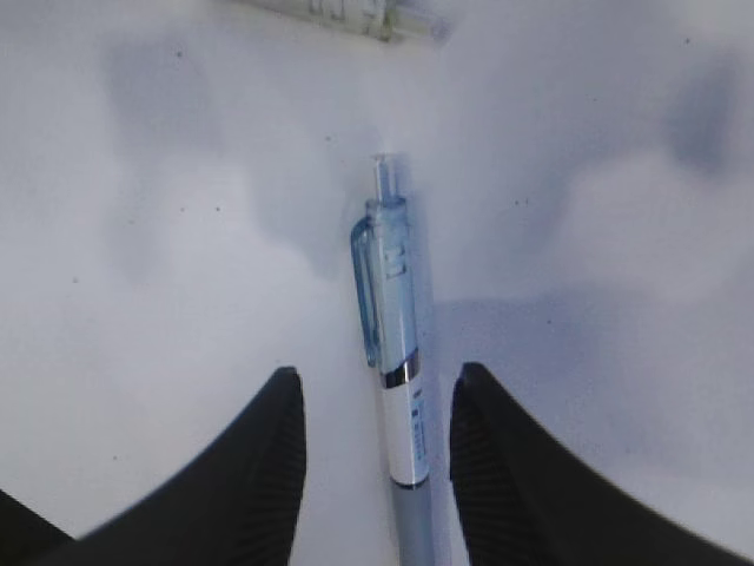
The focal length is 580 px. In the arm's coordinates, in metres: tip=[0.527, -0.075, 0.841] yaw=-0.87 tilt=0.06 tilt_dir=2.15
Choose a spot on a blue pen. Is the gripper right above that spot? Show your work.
Blue pen: pixel (392, 361)
Spot straight below the gripper: (378, 302)
Offset right in the picture ≈ 0.004 m
Offset up in the picture ≈ -0.017 m
Picture right, in the arm's axes = (cos(yaw), sin(yaw)) = (cos(-0.87), sin(-0.87)) = (0.645, -0.764)
Picture up, in the arm's axes = (-sin(yaw), cos(yaw)) = (0.764, 0.645)
Move = offset right · picture right + offset up · picture up = 0.004 · (0.645, -0.764) + (-0.017) · (0.764, 0.645) = (-0.010, -0.014) m
Target = tip + move = (0.527, -0.075) + (-0.010, -0.014) = (0.517, -0.089) m
Distance to move = √((-0.010)² + (-0.014)²) = 0.017 m
Lined up (within 0.02 m)? 0.017 < 0.02, so yes
